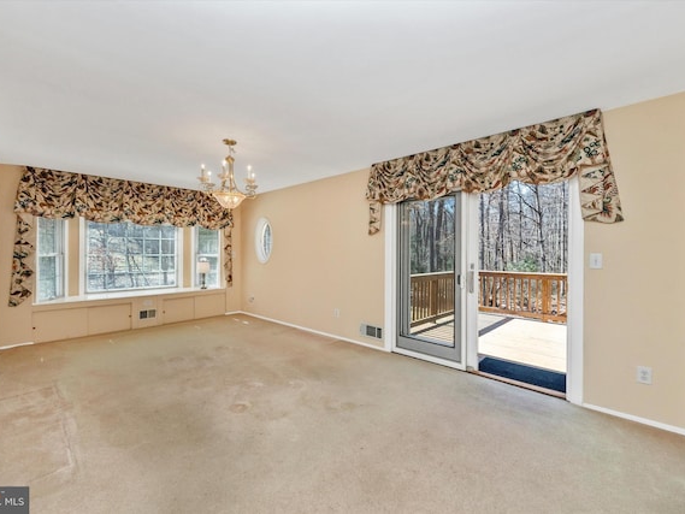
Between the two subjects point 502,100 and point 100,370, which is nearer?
point 502,100

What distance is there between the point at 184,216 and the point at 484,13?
18.1ft

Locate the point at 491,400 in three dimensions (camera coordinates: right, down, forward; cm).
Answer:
(130, 126, 294)

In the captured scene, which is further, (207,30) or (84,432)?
(84,432)

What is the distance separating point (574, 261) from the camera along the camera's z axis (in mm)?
2907

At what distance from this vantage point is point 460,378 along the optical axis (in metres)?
3.42

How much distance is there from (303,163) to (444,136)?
1.78 m

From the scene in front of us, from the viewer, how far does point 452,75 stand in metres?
2.21

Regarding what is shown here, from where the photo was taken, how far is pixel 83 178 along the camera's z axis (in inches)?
189

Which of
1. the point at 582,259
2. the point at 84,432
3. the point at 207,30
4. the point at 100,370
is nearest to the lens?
the point at 207,30

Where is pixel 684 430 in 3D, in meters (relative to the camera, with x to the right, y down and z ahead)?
(2.43, 1.23, 2.43)

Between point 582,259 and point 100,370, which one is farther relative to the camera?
point 100,370

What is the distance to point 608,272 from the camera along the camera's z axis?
2745 millimetres

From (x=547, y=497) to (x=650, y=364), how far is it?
1.53m

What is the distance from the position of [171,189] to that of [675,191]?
6.36 metres

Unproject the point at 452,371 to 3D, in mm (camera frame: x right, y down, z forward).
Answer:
(1181, 1242, 3622)

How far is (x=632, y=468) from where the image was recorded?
2058 millimetres

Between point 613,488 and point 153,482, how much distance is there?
2.57m

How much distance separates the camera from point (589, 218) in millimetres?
2809

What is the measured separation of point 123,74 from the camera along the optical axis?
6.95 ft

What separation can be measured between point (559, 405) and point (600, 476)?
3.11 ft

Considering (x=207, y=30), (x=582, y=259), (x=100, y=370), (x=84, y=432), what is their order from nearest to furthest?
1. (x=207, y=30)
2. (x=84, y=432)
3. (x=582, y=259)
4. (x=100, y=370)

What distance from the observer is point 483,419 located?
8.52 ft
